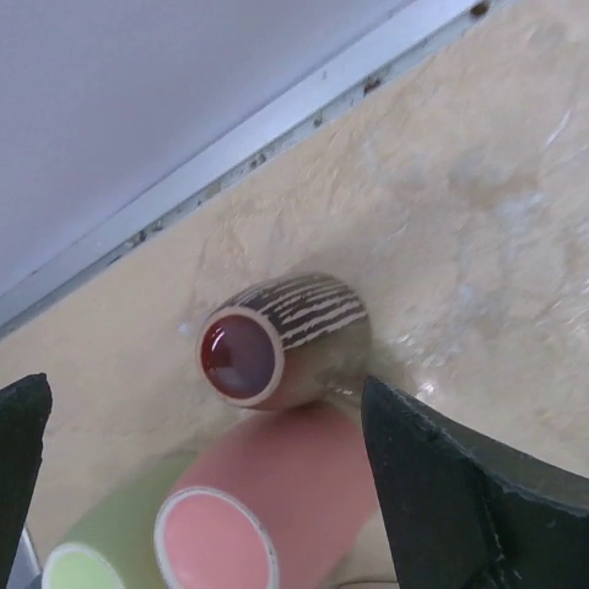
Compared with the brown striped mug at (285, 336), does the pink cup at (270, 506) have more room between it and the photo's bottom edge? no
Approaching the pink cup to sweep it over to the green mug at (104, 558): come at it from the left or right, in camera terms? right
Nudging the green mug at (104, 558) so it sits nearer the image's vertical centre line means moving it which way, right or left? right
